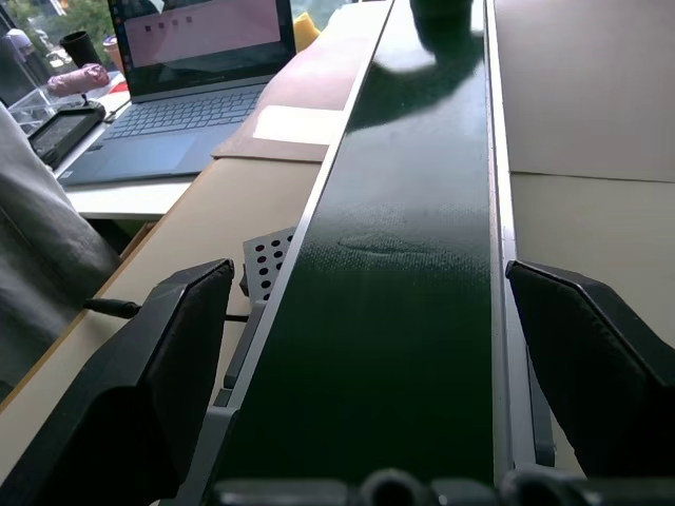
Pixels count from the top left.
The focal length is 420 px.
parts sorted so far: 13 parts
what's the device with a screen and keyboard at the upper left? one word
Laptop

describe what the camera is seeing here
A green conveyor belt with metal side rails runs away from the camera between two black gripper fingers, with an open laptop at the upper left.

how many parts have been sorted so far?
13 parts

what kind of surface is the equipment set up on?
a beige tabletop

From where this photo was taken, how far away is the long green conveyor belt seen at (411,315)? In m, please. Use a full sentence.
The distance from the camera to the long green conveyor belt seen at (411,315) is 0.134 m.

